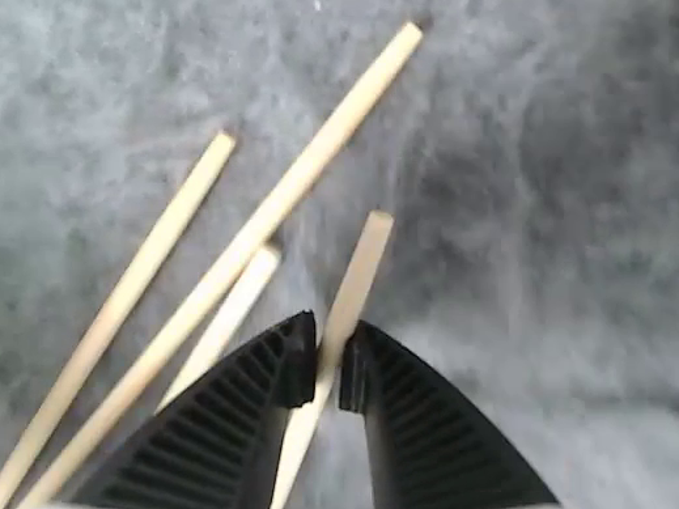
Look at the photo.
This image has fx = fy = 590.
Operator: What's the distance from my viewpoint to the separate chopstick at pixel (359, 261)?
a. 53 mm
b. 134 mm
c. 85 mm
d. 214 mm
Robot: b
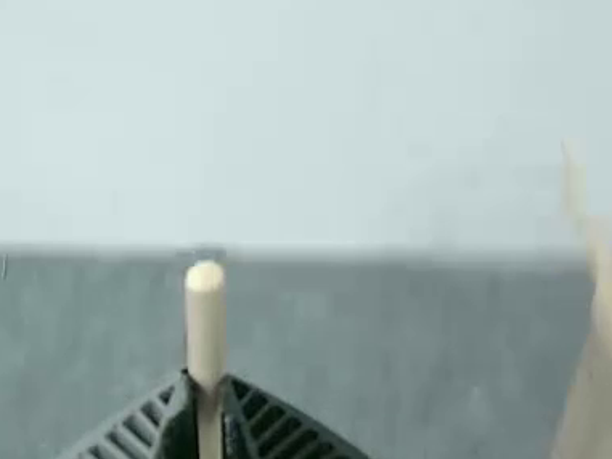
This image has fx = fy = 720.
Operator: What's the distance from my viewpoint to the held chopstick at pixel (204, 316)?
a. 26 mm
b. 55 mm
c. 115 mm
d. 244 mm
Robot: c
